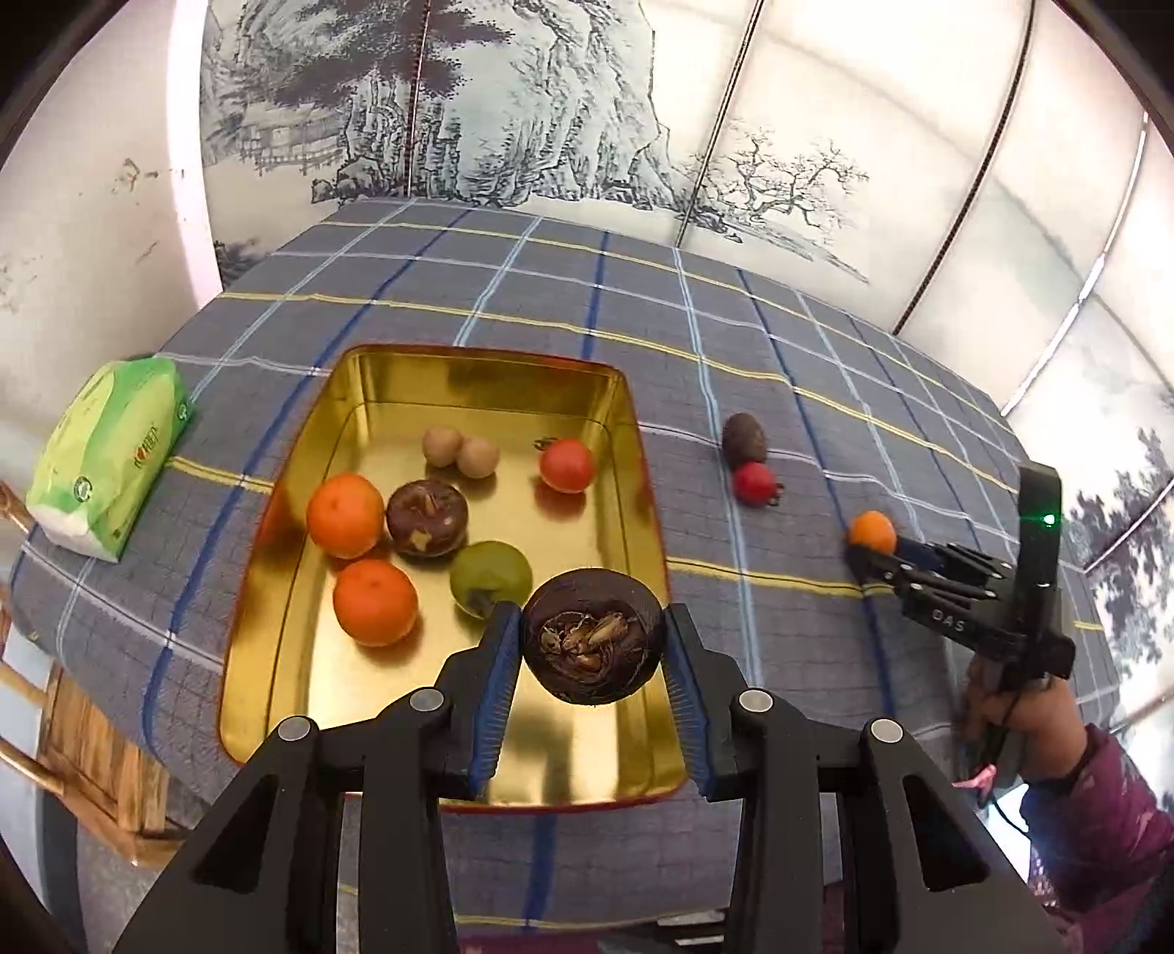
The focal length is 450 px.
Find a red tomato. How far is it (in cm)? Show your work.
Pixel: (564, 465)
Endpoints: (539, 466), (595, 466)
Size in the image = 595 - 539 = 56 px
Real size: about 3.1 cm
Depth = focal length * real size / size in the image = 450 * 3.1 / 56 = 24.9 cm
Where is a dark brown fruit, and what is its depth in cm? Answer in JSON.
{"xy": [743, 442], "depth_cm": 29.1}
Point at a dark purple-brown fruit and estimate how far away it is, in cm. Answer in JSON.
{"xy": [593, 627], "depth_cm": 10.6}
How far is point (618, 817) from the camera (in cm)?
16.1
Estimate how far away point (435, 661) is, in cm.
18.8
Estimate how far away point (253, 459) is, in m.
0.228
